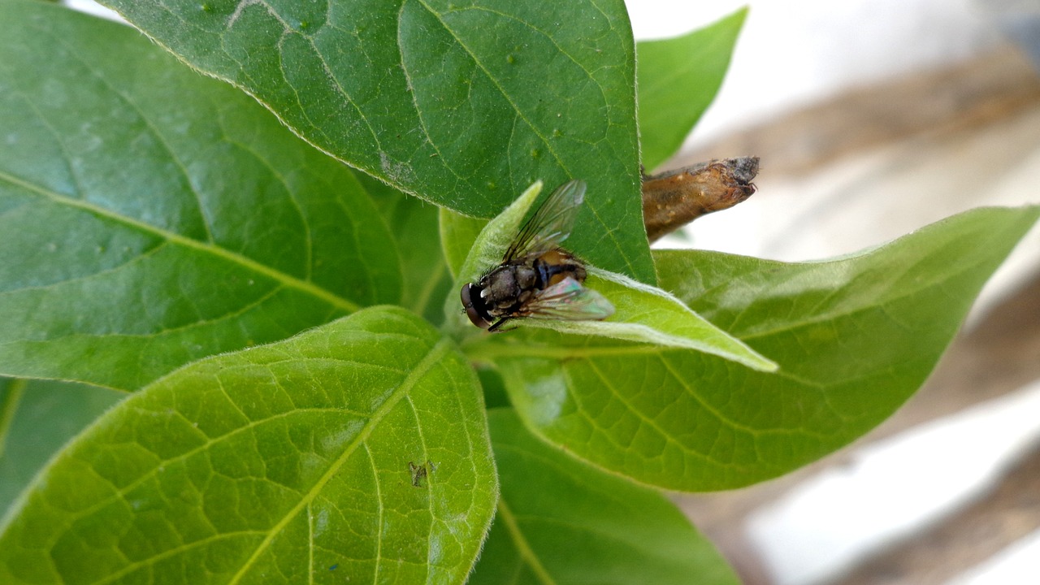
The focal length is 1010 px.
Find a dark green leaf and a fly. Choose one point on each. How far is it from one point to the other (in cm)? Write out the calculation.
Dark green leaf: pixel (682, 84), depth ≈ 7.9 cm
Fly: pixel (538, 272), depth ≈ 6.8 cm
Offset in the image plane ≈ 1.9 cm
Depth offset = 7.9 - 6.8 = 1.1 cm
Straight-line distance = √(offset in the image plane² + depth offset²) = √(1.9² + 1.1²) = 2.2 cm
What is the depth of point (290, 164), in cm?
6.6
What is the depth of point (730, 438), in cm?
6.3
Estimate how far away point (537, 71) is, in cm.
5.2
